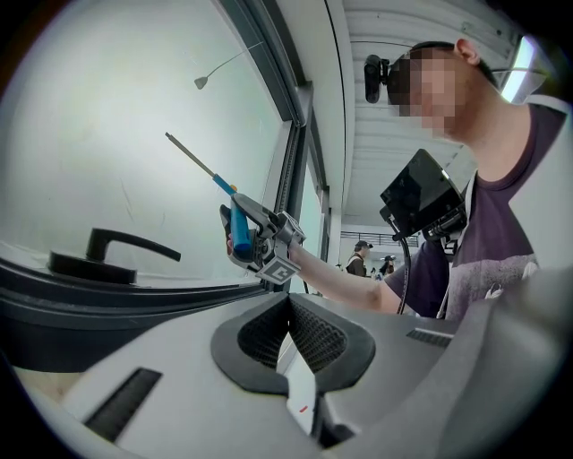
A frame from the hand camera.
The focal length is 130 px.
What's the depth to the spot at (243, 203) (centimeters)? 23.7cm
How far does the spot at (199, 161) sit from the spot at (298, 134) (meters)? 0.518m
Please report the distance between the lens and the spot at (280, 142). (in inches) 22.0in
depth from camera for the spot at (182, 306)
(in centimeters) 15.9cm
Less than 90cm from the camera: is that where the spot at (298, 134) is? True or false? true
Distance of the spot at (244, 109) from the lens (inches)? 13.8in
